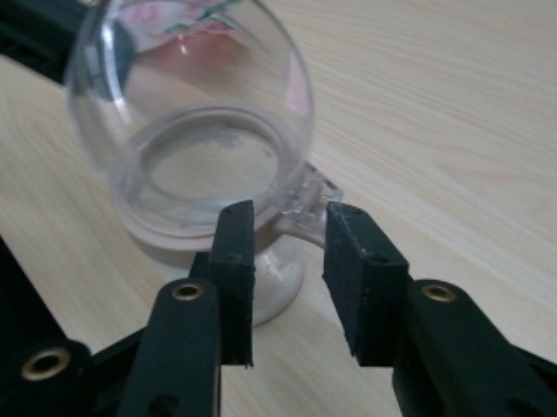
Question: Based on this photo, what's the distance between point x=33, y=268 and point x=154, y=388, in m? Just the number.
Answer: 0.239

Question: Which one's further back, point x=389, y=19 or point x=154, y=388?
Answer: point x=389, y=19

Question: Point x=33, y=268 is how far from the camera, in m? Just the number.
Answer: 0.238

Question: Give me the depth of point x=350, y=172. Report lengths in m. Just the number.
Answer: 0.265

